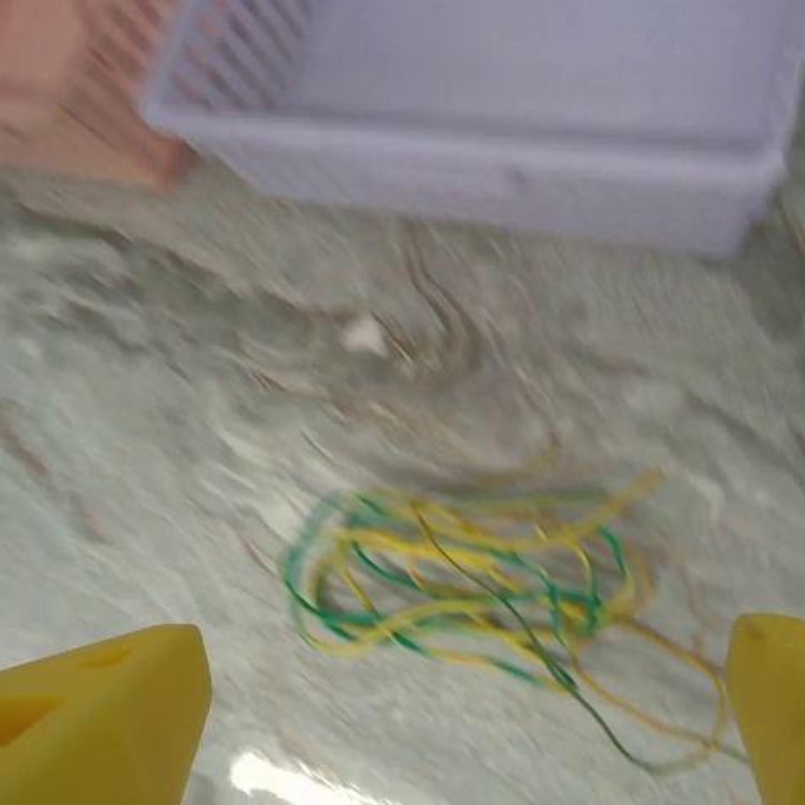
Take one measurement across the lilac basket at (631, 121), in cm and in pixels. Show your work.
Real span ≈ 23.3 cm
Edge pixels: (158, 127), (792, 127)
Apparent span = 792 − 158 = 634 px
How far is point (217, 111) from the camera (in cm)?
30.2
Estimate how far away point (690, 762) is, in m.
0.233
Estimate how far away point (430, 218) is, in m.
0.314
